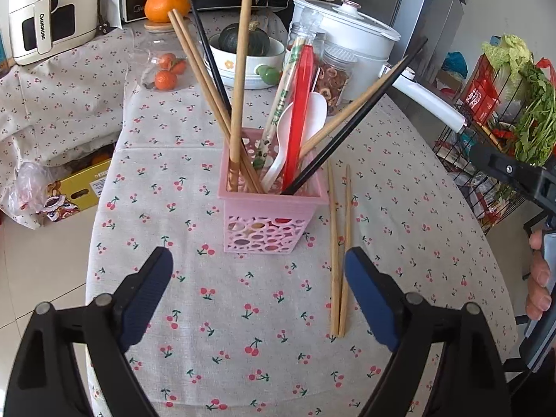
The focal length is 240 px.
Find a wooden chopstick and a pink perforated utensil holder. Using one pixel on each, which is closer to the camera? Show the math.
Wooden chopstick: at (245, 15), depth ≈ 11.0 cm
Pink perforated utensil holder: at (260, 223), depth ≈ 18.7 cm
Depths: 11.0 < 18.7
Answer: wooden chopstick
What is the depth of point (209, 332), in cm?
17.7
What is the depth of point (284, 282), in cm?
21.7
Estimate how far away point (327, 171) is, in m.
0.322
